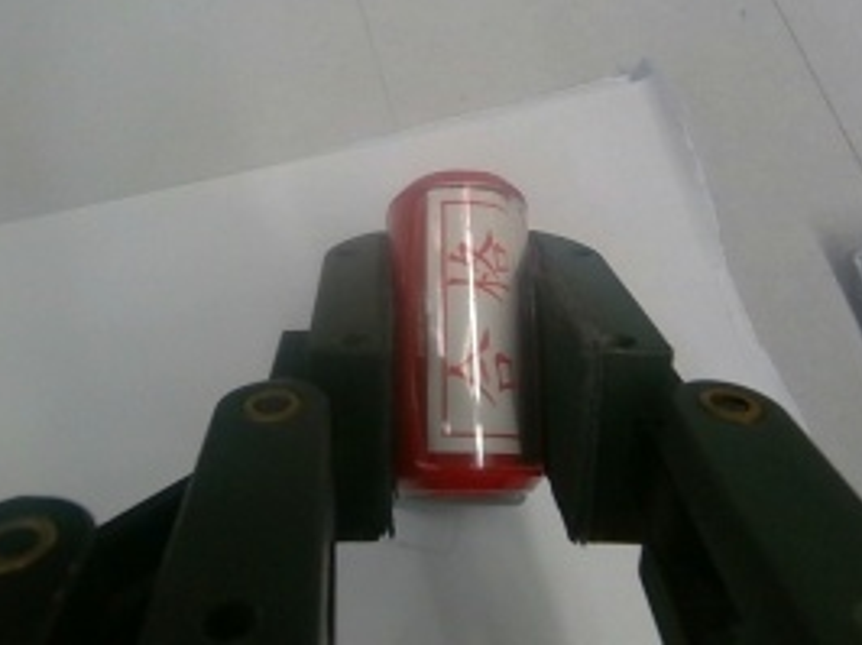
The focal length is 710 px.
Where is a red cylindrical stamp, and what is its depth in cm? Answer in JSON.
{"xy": [458, 231], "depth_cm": 9.6}
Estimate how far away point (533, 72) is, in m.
0.154
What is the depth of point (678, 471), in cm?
6.8
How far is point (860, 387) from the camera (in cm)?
13.1
